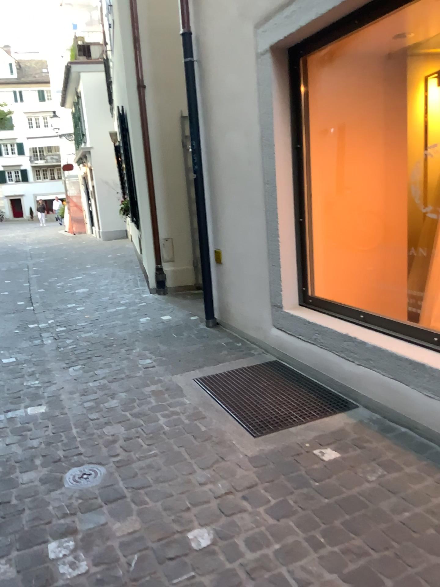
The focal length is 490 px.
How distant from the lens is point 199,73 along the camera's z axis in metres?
4.16

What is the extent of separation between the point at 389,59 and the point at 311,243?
136cm

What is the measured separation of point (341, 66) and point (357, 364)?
1.95m

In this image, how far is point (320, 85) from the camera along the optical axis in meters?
3.19

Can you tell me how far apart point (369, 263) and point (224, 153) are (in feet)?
4.61

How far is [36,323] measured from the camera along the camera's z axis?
499 cm

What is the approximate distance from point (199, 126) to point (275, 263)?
154cm

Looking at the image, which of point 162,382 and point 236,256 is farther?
point 236,256

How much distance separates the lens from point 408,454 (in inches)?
85.0

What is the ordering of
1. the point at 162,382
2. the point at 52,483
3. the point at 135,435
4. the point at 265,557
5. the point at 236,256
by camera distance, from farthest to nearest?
the point at 236,256
the point at 162,382
the point at 135,435
the point at 52,483
the point at 265,557

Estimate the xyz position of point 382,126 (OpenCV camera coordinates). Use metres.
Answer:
(1.14, -1.12, 3.41)

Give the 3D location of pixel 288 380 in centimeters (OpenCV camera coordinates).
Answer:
(45, 61, 315)

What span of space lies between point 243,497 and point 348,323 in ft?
4.18

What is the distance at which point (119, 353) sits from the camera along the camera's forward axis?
3939 millimetres

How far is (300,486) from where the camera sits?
79.2 inches

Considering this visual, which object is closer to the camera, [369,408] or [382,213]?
[369,408]

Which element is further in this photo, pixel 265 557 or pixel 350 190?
pixel 350 190

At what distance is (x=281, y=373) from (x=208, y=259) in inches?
58.1

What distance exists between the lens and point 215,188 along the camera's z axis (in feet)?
13.5

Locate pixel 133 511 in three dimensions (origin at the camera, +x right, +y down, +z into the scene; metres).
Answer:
(-0.34, 0.89, 1.93)

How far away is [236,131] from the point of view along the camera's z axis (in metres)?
3.60

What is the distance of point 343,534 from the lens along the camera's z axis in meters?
1.71

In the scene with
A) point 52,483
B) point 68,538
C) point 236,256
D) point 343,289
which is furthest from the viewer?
point 236,256
